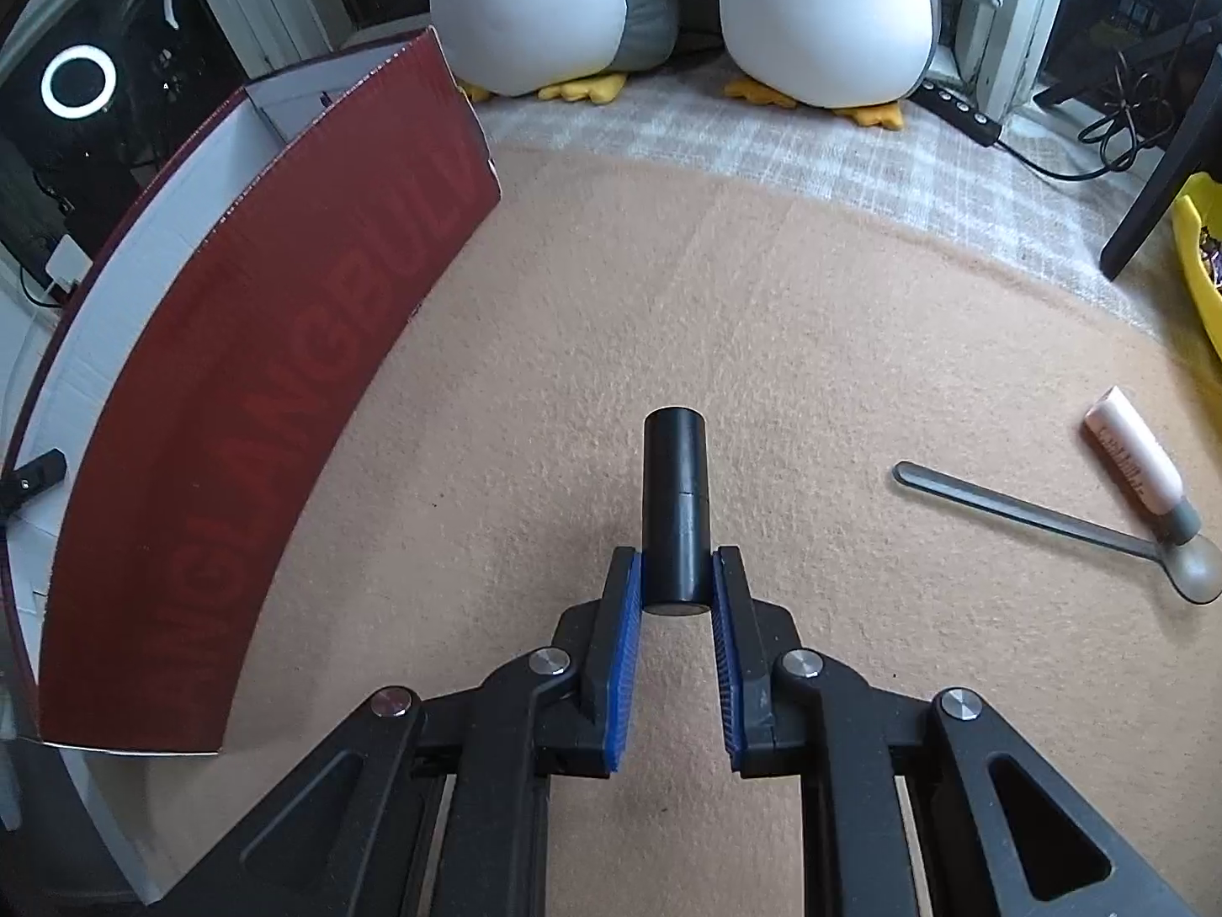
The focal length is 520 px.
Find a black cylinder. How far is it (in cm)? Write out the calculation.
Position in the image: (675, 509)
Endpoints: (642, 511), (709, 511)
Apparent size = 709 − 642 = 67 px
True size ≈ 1.6 cm
Distance = focal length × true size ÷ apparent size = 520 × 1.6 ÷ 67 = 12.4 cm
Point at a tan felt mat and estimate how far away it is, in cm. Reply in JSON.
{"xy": [757, 316], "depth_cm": 19.2}
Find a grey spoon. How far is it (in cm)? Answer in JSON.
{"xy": [1052, 522], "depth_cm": 14.6}
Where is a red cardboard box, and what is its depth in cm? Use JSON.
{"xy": [252, 383], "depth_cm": 13.5}
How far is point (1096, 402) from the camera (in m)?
0.165
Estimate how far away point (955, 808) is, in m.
0.048
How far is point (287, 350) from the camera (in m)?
0.146
